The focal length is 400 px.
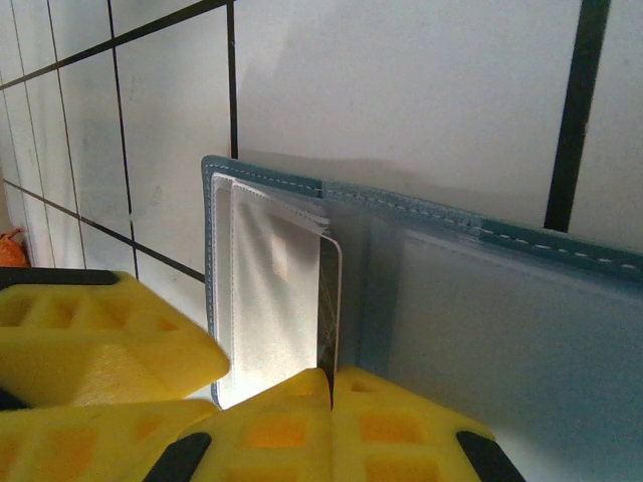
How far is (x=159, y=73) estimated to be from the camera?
0.530 ft

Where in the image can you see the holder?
(482, 302)

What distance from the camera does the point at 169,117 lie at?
0.532 feet

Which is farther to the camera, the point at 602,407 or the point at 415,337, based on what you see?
the point at 415,337

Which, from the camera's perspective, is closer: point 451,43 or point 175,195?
point 451,43

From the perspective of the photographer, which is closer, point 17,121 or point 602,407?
point 602,407

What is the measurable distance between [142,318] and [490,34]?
0.102 meters

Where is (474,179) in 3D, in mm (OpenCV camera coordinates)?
(30, -13, 79)

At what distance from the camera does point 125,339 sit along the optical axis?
9.8 cm

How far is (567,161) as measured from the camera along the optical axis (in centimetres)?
6.7

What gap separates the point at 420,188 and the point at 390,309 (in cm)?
3.0

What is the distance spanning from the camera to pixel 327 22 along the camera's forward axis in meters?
0.097

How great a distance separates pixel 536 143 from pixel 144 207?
17.8 centimetres

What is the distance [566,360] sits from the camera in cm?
6.9

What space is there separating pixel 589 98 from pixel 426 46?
0.107 feet

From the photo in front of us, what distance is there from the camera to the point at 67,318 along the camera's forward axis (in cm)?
10.3

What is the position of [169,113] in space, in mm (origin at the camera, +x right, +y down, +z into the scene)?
(-62, -54, 162)

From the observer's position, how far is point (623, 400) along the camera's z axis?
0.063 metres
